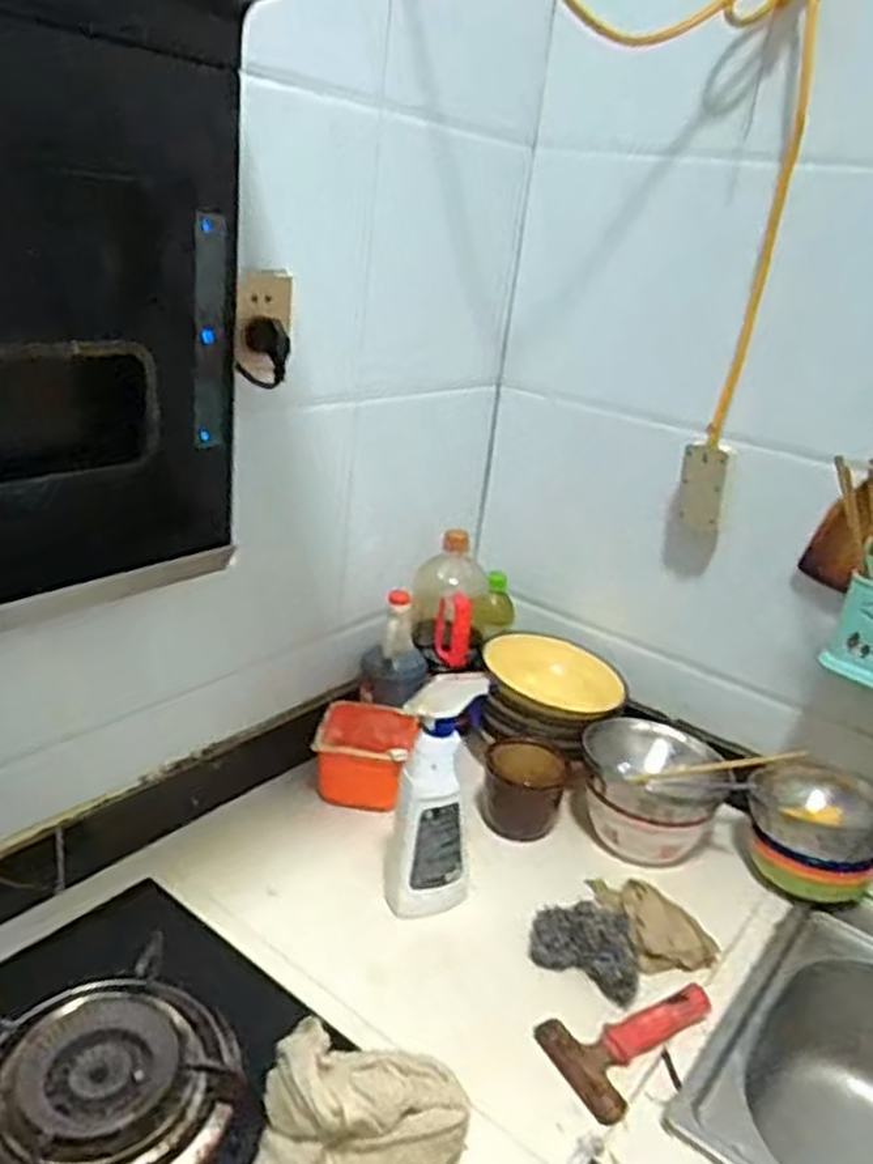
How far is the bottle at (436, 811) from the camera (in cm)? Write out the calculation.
Edges: (449, 673), (422, 917)
Actual size ≈ 24.7 cm
Apparent size = sqrt((449 - 422)^2 + (917 - 673)^2) = 245 px
Focal length ≈ 870 px
Depth = focal length * actual size / apparent size = 870 * 24.7 / 245 = 87.7 cm
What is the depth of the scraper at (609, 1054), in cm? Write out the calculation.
Edges: (568, 1085), (699, 984)
Actual size ≈ 14.7 cm
Apparent size = sqrt((699 - 568)^2 + (1085 - 984)^2) = 165 px
Depth = focal length * actual size / apparent size = 870 * 14.7 / 165 = 77.5 cm
